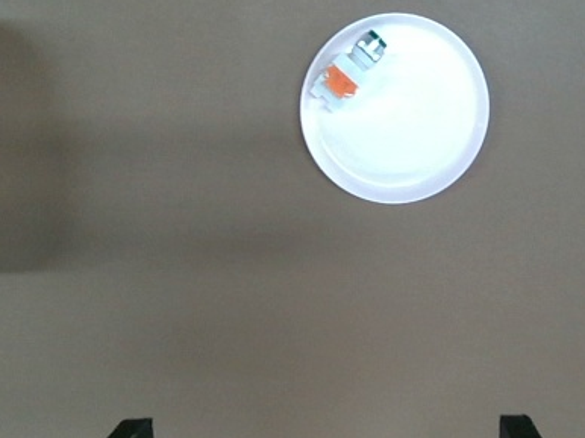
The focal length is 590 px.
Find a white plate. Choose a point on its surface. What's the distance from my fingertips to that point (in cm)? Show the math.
Where the fingertips would meet: at (326, 428), depth ≈ 16.4 cm
White plate: at (403, 140), depth ≈ 59.7 cm
Forward = object depth - fingertip depth = 59.7 - 16.4 = 43.3 cm
Right of the fingertips ≈ 5.0 cm
Down from the fingertips ≈ -13.5 cm
Straight-line distance = √(forward² + right² + down²) = √(43.3² + 5.0² + (-13.5)²) = 45.6 cm
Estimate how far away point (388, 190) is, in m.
0.604
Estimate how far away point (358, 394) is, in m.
0.668
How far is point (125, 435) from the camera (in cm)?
13.6
